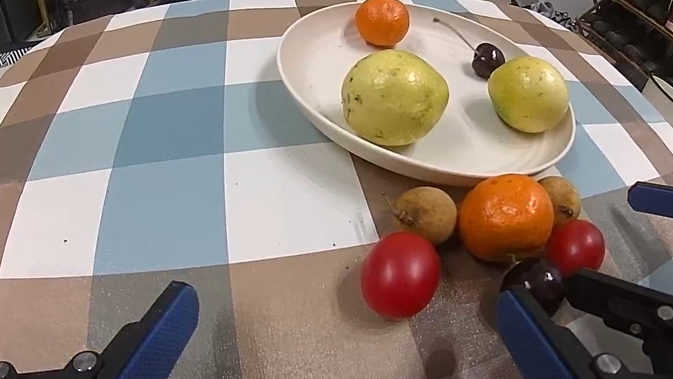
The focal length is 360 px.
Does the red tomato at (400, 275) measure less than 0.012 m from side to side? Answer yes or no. No
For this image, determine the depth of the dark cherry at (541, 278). 0.123 m
